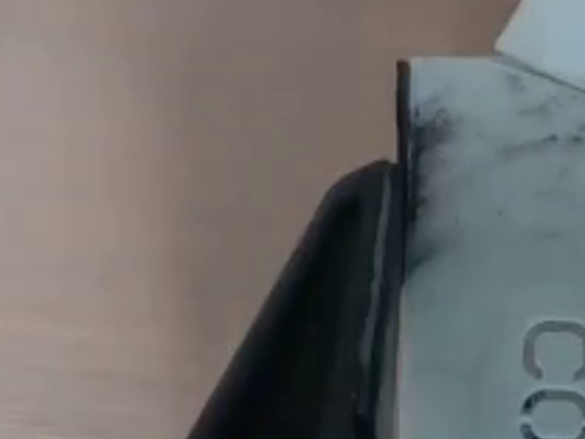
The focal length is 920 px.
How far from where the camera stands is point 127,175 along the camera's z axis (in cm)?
19.5

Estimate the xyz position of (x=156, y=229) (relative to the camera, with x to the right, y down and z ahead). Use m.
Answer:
(-0.026, 0.002, 0.193)

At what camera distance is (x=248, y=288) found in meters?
0.188

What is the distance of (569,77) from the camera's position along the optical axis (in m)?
0.122

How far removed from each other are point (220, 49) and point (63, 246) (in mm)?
51

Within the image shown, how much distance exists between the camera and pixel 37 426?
0.189 meters

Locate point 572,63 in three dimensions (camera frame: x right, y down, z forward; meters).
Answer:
(0.039, -0.022, 0.122)

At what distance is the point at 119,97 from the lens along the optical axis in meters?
0.199

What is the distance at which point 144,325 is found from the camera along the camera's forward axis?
0.622 ft

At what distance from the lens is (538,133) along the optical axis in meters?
0.120

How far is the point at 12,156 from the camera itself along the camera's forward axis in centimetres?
19.9

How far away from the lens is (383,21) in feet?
0.635

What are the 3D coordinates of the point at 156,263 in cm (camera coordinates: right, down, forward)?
(-2.6, 0.9, 19.1)
